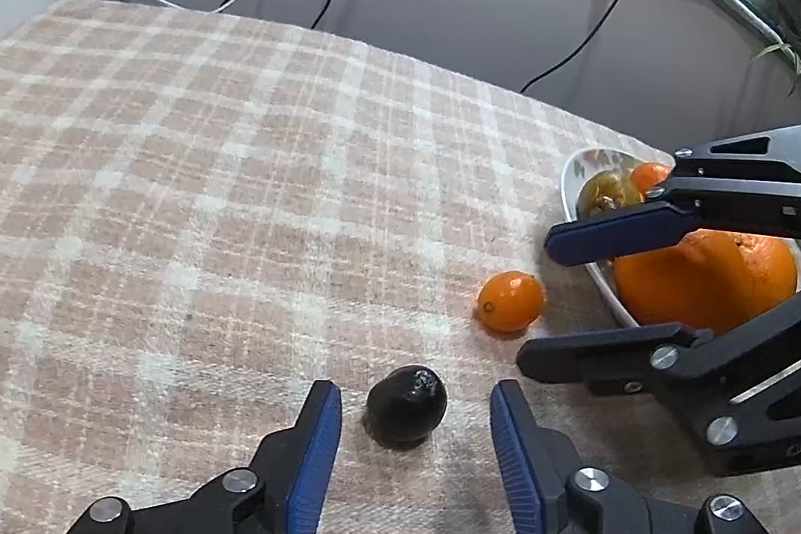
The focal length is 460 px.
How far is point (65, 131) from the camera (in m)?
0.168
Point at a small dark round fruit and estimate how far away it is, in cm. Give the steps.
Pixel: (406, 402)
Edges: (383, 378), (428, 437)
Apparent span = sqrt((428 - 383)^2 + (437 - 378)^2) = 74 px
Physical span ≈ 2.3 cm
Depth = focal length * physical span / apparent span = 460 * 2.3 / 74 = 14.3 cm
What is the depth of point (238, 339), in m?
0.144
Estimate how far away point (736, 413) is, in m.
0.085
